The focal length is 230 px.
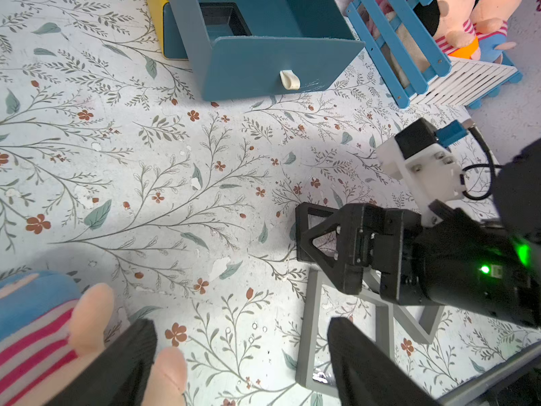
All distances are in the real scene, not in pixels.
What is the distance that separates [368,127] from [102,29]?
1.466ft

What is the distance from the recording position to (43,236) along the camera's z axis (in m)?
0.188

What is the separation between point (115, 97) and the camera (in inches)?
10.31

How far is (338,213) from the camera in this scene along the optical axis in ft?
0.698

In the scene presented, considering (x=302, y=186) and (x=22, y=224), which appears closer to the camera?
(x=22, y=224)

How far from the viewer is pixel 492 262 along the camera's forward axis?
153 millimetres

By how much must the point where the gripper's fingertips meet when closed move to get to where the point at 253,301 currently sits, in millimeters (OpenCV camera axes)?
(-10, 50, 150)

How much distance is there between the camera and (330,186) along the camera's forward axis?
1.145 ft

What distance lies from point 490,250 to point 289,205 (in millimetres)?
190

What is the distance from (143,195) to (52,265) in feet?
0.318

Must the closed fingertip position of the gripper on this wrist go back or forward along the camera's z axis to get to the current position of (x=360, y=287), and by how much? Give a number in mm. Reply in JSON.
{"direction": "forward", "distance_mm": 98}

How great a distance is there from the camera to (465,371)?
12.92 inches

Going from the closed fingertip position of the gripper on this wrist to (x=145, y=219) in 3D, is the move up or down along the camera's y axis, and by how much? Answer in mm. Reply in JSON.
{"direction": "up", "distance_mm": 33}

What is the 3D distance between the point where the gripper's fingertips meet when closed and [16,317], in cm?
13.9

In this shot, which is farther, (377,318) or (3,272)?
(377,318)

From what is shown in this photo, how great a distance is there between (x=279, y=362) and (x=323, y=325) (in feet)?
0.213

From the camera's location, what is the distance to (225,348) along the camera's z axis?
0.718 ft

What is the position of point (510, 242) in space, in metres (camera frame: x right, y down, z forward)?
(0.143, 0.022, 0.152)

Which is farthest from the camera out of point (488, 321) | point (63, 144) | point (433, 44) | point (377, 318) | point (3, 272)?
point (433, 44)

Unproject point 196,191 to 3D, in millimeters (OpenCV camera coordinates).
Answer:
(-89, -13, 262)

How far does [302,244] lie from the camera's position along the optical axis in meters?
0.255

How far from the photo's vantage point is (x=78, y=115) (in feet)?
0.777

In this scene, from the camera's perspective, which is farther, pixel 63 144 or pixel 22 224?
pixel 63 144

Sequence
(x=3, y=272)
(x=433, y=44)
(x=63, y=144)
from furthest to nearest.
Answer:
(x=433, y=44) > (x=63, y=144) > (x=3, y=272)

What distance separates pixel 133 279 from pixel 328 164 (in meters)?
0.298

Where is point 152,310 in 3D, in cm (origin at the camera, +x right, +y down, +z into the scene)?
(-11.2, 9.5, 20.4)

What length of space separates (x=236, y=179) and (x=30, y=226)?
0.684ft
